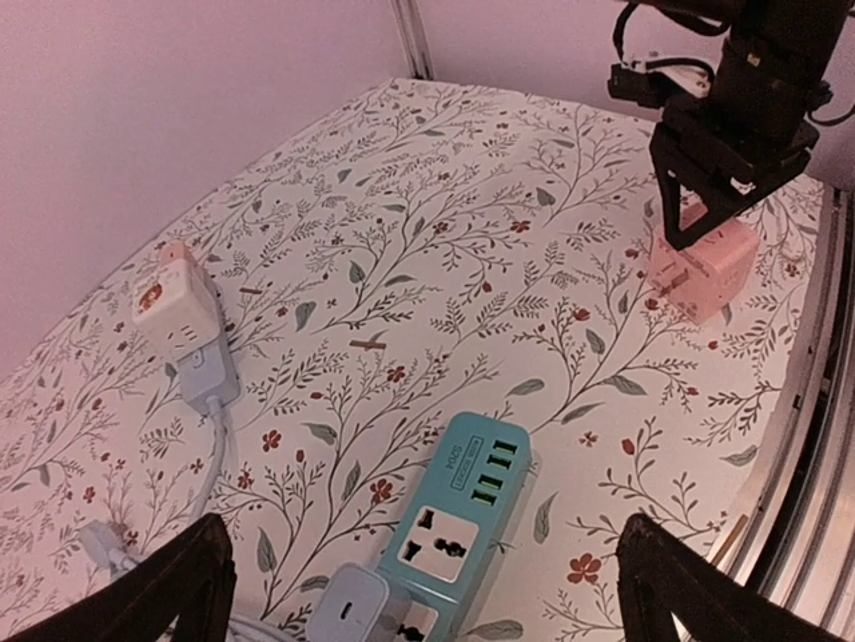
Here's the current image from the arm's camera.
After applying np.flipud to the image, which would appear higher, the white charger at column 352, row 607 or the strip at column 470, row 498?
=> the white charger
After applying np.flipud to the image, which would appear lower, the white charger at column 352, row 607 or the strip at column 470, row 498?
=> the strip
